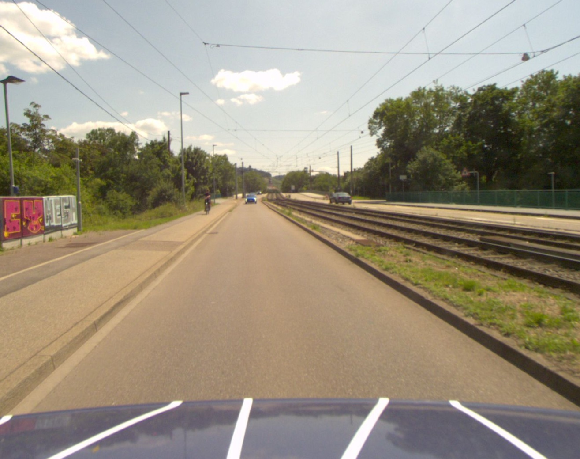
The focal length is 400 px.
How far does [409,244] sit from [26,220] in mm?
10841

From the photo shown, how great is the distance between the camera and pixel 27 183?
549 inches

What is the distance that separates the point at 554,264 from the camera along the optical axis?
8.91 metres

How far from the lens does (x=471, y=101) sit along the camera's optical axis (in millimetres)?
61955

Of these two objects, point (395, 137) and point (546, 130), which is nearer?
point (546, 130)

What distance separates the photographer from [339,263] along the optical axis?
9275 mm

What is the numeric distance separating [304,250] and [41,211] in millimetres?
7850

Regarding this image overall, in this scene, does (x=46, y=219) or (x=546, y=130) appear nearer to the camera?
(x=46, y=219)

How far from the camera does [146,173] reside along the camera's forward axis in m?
43.2

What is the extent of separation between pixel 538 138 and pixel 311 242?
2036 inches

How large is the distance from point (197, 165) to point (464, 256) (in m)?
32.4

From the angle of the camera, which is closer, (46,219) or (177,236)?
(46,219)

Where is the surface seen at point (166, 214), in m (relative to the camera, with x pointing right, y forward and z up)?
(-7.52, 23.46, 0.95)

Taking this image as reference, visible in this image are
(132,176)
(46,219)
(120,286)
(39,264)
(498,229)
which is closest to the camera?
(120,286)

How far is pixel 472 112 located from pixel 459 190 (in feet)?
56.8

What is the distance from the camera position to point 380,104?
6575 cm

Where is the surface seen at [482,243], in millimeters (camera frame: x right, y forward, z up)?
(5399, 12242, -336)

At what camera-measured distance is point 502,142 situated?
58.0 metres

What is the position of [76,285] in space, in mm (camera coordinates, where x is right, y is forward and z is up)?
(-3675, 6605, -955)

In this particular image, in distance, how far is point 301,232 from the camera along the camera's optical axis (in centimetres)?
1611

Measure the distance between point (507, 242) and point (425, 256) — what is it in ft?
13.5

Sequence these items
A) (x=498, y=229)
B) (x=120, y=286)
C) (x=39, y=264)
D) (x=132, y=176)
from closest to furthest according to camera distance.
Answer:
(x=120, y=286) → (x=39, y=264) → (x=498, y=229) → (x=132, y=176)

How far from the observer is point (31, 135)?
99.6 ft
